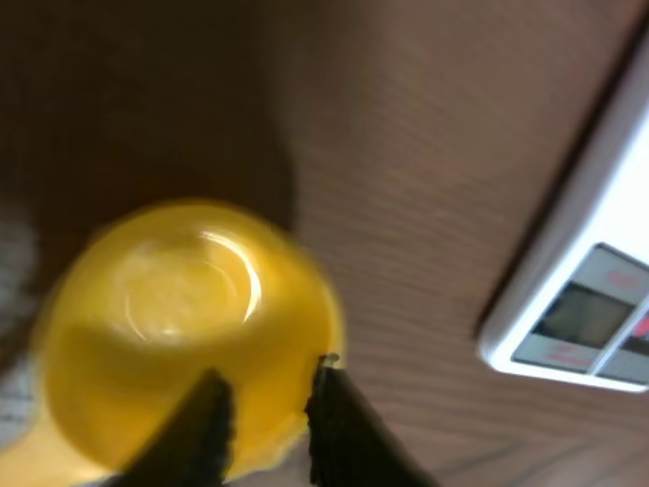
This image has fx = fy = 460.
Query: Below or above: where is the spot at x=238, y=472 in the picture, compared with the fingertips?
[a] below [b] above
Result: a
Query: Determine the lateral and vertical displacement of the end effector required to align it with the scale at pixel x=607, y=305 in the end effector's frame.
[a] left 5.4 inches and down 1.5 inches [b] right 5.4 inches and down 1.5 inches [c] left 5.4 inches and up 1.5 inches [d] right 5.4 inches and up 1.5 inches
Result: b
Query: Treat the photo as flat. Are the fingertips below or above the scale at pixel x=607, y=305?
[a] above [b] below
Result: b
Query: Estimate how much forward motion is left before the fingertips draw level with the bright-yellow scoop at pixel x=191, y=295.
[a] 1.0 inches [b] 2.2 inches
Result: a
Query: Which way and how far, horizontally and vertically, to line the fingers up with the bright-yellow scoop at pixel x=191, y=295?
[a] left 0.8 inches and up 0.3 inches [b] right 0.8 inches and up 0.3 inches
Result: a
